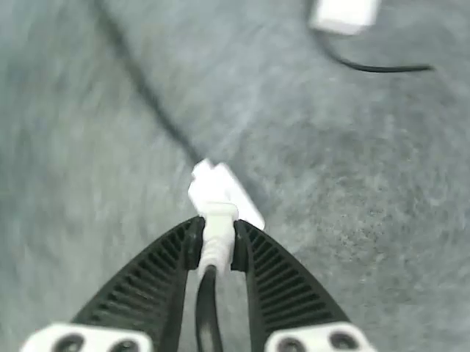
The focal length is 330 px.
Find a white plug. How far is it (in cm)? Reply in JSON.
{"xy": [346, 17], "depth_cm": 19.8}
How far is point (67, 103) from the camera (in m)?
0.21
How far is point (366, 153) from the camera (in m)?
0.23
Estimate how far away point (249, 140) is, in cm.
22.5
